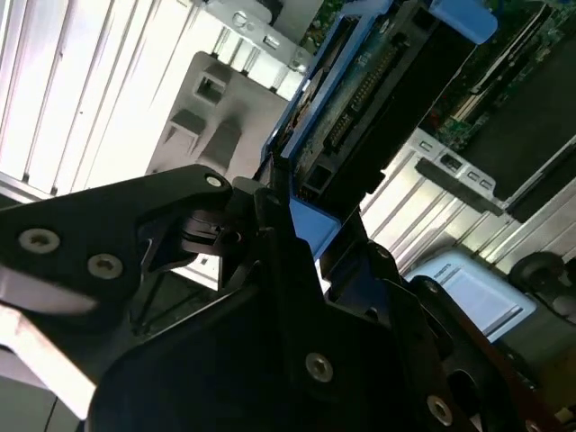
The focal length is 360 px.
Operator: How far does the camera sit from pixel x=32, y=307?
1) 3 centimeters
2) 6 centimeters
3) 2 centimeters
4) 1 centimeter
Robot: 2
Operator: depth of pixel x=351, y=225
1) 14 centimeters
2) 21 centimeters
Robot: 1
Operator: which one closer to camera, pixel x=116, y=85 or pixel x=278, y=178?
1) pixel x=278, y=178
2) pixel x=116, y=85
Robot: 1
